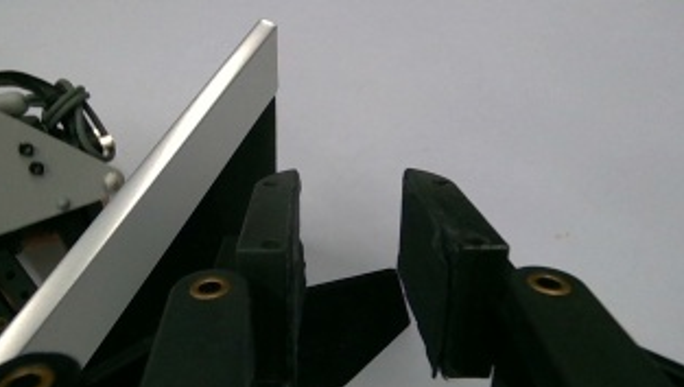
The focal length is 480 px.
Query: Report the depth value at the black prop leg seen at <346, 324>. In cm, please. A rough figure will do.
Result: ~24 cm.
Query: Need to know the nearer one: the point at <62, 228> or the point at <300, 167>.
Result: The point at <62, 228>.
Query: I want to know how far the point at <401, 84> is from the camera. In cm, please. A rough figure will do.
Result: ~34 cm.
Query: Next: the point at <331, 364> or the point at <315, 79>, which is closer to the camera?
Result: The point at <331, 364>.
